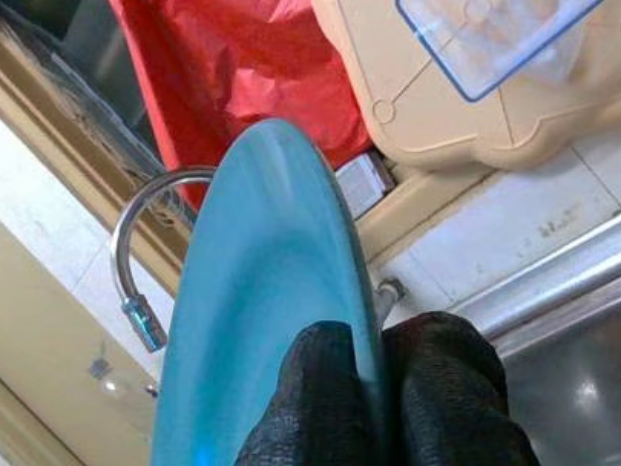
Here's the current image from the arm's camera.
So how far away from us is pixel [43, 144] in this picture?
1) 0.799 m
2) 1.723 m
1) 0.799 m
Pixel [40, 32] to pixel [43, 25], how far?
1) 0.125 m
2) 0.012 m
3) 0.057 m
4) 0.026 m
2) 0.012 m
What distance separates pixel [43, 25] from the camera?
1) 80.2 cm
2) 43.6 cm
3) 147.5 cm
1) 80.2 cm
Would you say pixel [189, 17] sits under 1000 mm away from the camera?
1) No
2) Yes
2) Yes
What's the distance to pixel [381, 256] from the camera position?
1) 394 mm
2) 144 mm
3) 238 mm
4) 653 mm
4) 653 mm
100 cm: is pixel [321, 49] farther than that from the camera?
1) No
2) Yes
1) No
